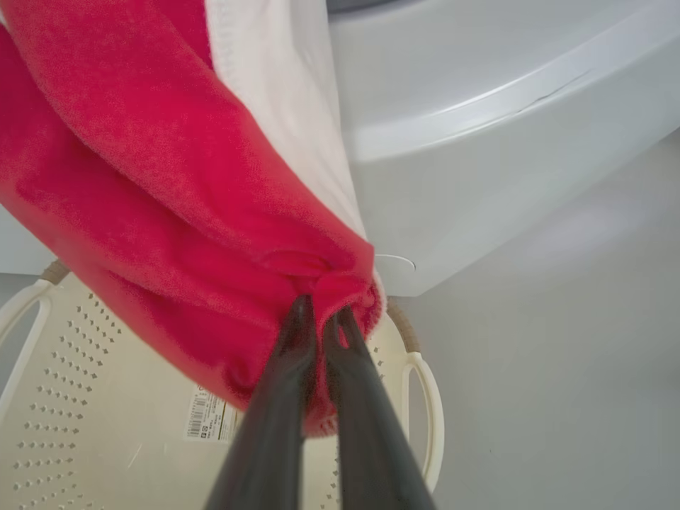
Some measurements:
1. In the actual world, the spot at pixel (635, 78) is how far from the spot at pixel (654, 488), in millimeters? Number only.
629
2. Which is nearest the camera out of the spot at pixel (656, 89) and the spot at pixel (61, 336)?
spot at pixel (656, 89)
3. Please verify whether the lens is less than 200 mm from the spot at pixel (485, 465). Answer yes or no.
no
